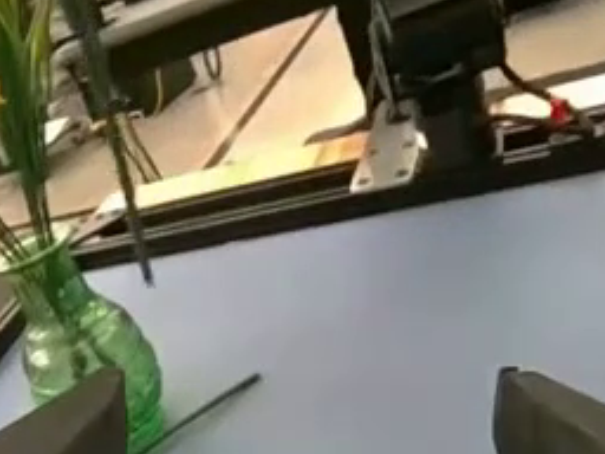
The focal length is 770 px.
what depth is pixel column 150, row 388 at
(in cm) Return JSON.
=> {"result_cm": 43.3}
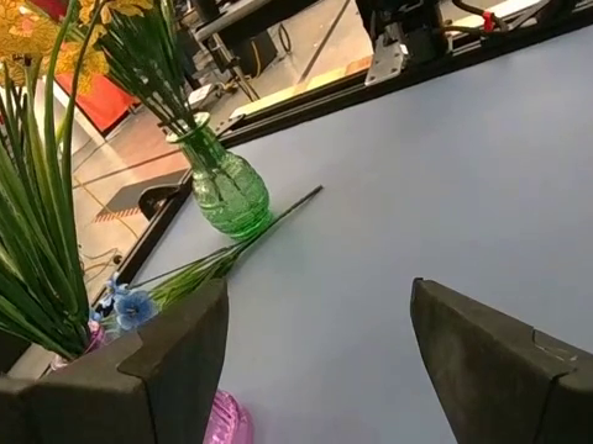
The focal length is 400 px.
what depth is pixel column 496, row 243 at
(in cm) Return JSON.
=> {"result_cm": 29.0}
